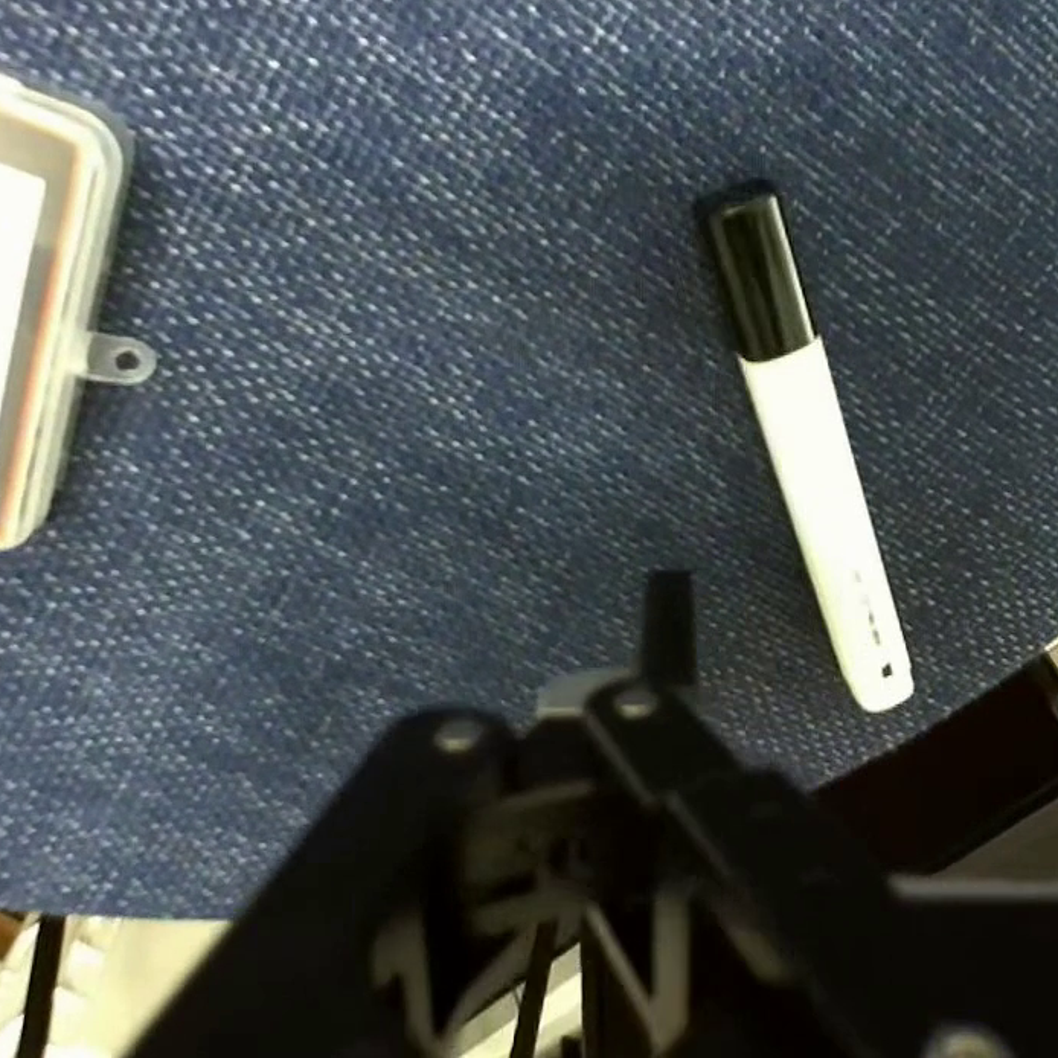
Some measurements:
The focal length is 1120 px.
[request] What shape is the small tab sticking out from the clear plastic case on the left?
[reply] Rounded, with a small hole
[request] What's the depth to the marker @ <811, 462> (m)?
[reply] 0.258 m
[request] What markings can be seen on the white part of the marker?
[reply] There are a few small dark marks near the end farthest from the black cap.
[request] Estimate the marker @ <811, 462>'s real width, not how big it looks in the image. Answer in m.
[reply] 0.019 m
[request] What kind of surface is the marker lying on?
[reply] Blue woven fabric
